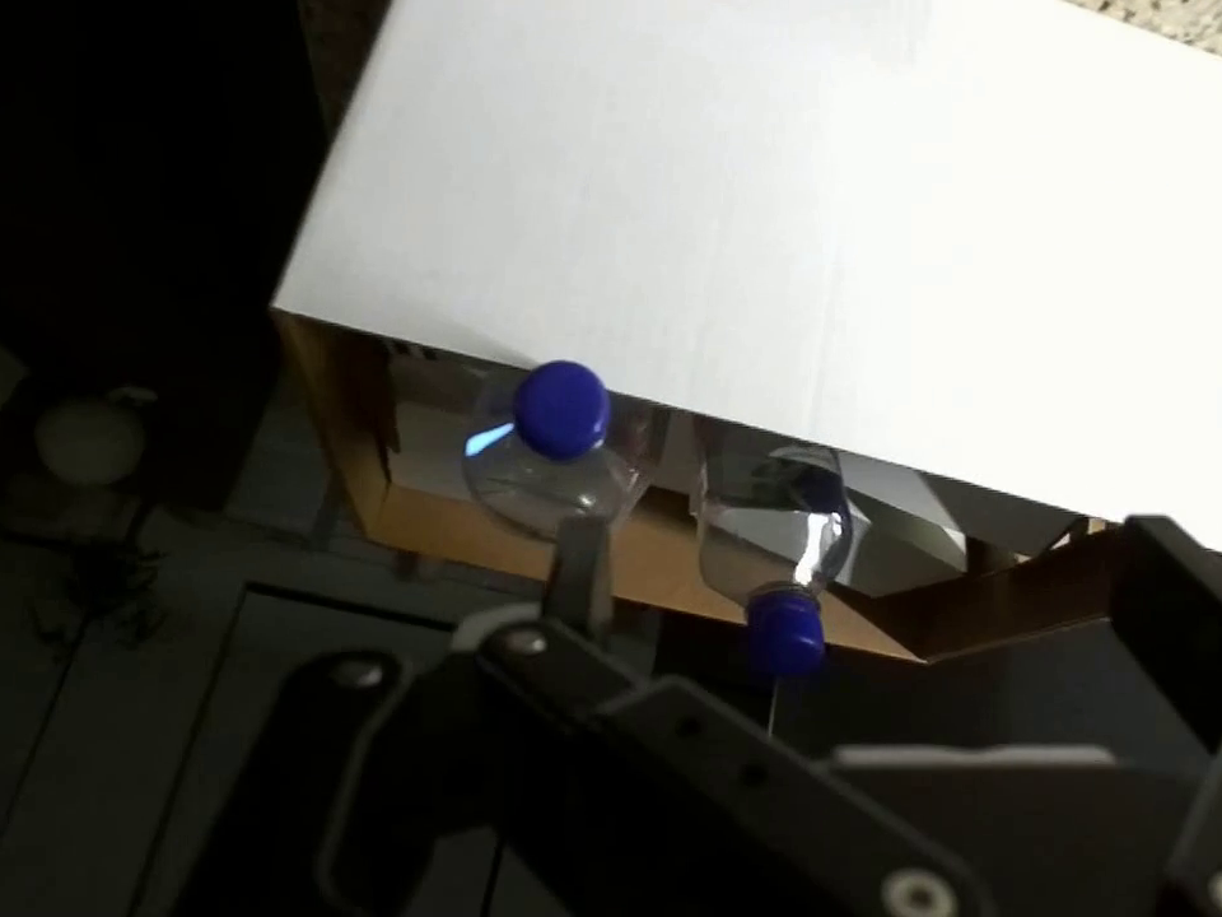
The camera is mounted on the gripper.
Suppose the image is rotated so its left edge becomes the top edge. Would the blue cap near x=560, y=403 be below or above the bottle near x=774, y=511?
Answer: Above.
Counting objects from the left edge of the photo, would the blue cap near x=560, y=403 be counted before the bottle near x=774, y=511?
Answer: Yes.
